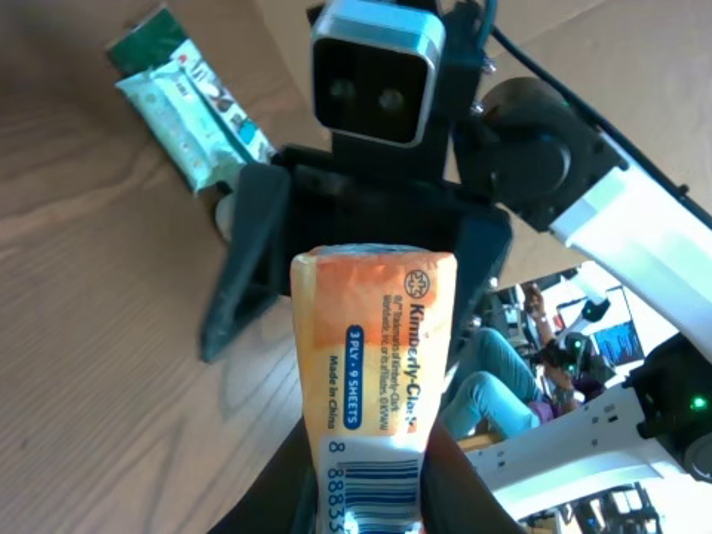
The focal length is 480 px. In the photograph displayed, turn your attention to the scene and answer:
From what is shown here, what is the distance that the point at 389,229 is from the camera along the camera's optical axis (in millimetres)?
204

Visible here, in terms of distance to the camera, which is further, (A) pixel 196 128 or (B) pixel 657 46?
(B) pixel 657 46

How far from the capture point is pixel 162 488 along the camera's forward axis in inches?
14.69

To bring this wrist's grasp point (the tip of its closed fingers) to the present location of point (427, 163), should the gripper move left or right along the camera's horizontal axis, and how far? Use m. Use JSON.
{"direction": "right", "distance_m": 0.030}

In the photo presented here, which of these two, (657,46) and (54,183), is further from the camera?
(657,46)

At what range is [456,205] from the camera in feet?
0.65

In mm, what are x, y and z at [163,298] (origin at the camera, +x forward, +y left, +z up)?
(436, 173, -29)

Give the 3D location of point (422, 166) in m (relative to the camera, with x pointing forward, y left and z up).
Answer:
(0.204, -0.028, 0.042)

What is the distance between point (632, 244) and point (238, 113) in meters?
0.50

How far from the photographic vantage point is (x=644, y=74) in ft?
2.38

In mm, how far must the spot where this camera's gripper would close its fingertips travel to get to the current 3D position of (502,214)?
132

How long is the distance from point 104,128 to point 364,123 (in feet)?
1.17

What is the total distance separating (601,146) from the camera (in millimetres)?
242

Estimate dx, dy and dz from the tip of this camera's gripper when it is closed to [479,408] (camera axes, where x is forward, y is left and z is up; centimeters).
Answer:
(163.5, -44.6, -47.7)

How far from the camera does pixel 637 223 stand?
259mm

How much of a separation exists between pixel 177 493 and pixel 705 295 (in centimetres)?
39.9

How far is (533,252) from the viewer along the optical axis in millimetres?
869

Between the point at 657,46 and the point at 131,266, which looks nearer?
the point at 131,266

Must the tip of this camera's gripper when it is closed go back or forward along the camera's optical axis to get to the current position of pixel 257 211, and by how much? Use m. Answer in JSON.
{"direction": "forward", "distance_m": 0.089}

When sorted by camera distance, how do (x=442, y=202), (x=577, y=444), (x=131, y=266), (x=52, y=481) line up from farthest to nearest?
(x=131, y=266) → (x=577, y=444) → (x=52, y=481) → (x=442, y=202)

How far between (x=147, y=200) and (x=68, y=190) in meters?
0.08

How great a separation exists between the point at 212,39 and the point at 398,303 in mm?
707

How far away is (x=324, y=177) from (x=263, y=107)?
0.57 meters

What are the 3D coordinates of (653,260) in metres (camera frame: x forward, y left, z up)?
(0.271, -0.169, 0.004)

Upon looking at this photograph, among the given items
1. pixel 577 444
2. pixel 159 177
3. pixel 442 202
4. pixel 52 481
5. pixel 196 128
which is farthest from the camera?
pixel 196 128

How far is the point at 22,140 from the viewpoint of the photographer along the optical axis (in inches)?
14.32

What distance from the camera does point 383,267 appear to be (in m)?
0.07
